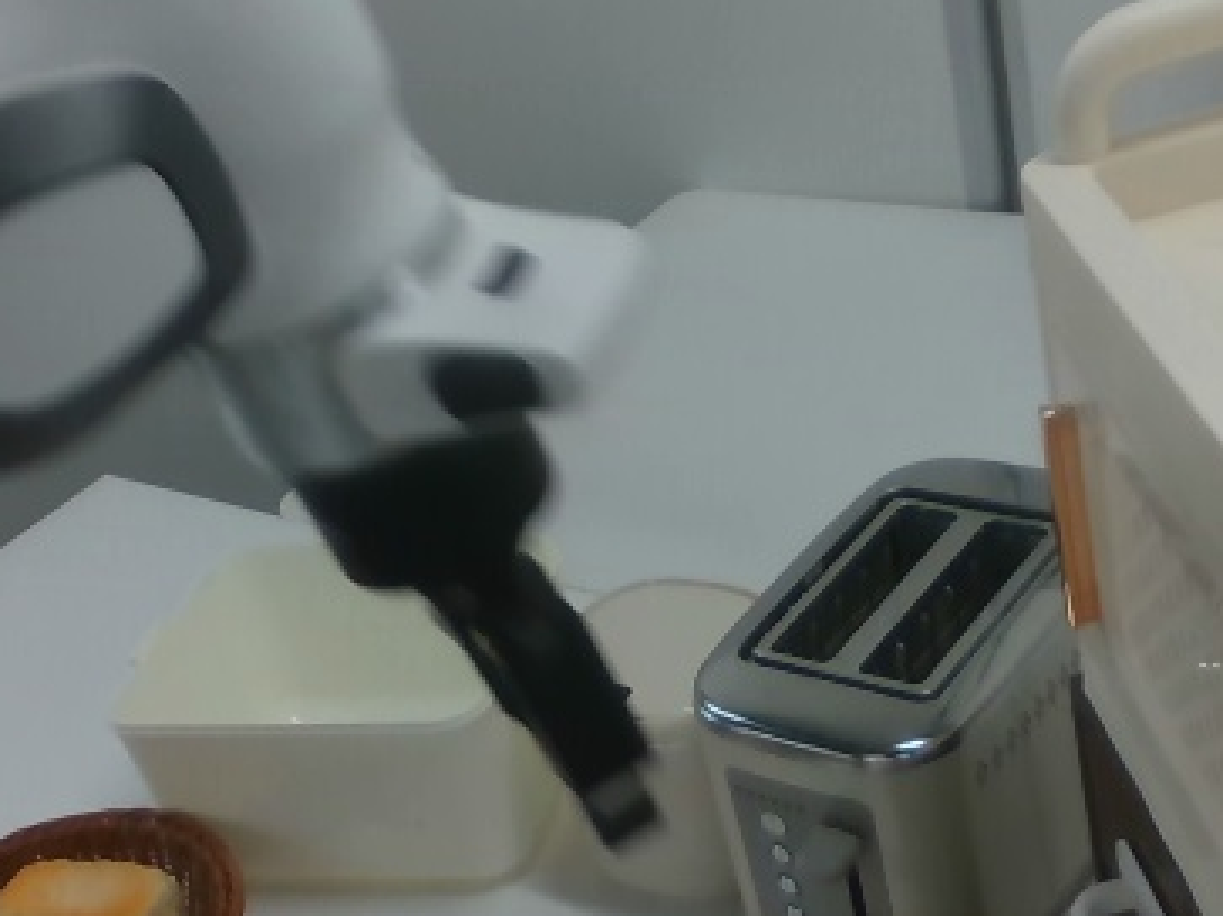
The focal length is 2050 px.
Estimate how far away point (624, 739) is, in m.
0.617
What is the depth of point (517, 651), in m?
0.597
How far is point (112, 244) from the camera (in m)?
0.491
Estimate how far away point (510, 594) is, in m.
0.620
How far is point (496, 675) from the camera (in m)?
0.638
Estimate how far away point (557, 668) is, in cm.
60.0
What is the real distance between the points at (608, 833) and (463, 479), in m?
0.136
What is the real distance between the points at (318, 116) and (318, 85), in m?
0.008
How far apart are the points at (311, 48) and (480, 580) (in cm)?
16.8
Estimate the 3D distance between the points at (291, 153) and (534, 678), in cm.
16.8
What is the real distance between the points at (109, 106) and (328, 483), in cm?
14.2
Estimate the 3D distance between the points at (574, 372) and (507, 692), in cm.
13.2
